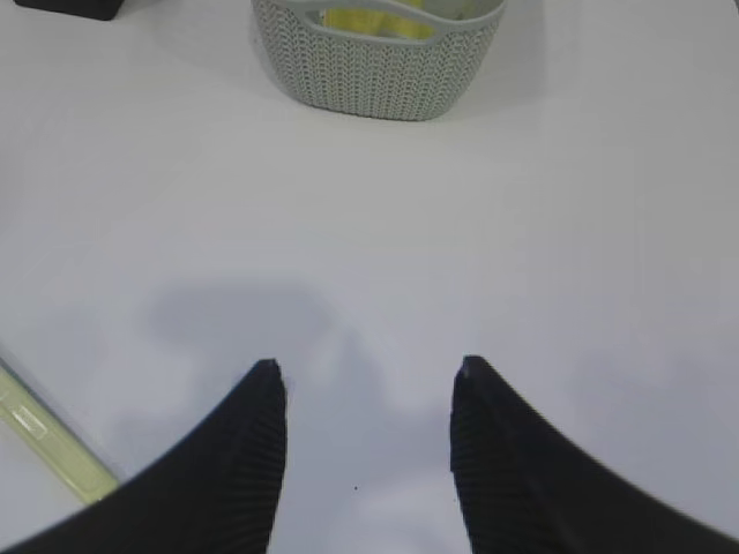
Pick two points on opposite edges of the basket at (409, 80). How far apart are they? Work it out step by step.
Physical size ≈ 13.0 cm
Opposite edges: (270, 60), (480, 60)
Apparent size = 480 - 270 = 210 px
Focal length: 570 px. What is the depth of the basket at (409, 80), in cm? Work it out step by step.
Depth = focal length · physical size / apparent size = 570 · 13.0 / 210 = 35.3 cm
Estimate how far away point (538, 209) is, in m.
0.357
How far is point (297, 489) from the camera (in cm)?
26.9
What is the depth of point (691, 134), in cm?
39.6
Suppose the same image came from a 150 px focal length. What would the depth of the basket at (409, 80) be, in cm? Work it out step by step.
Depth = focal length · physical size / apparent size = 150 · 13.0 / 210 = 9.3 cm
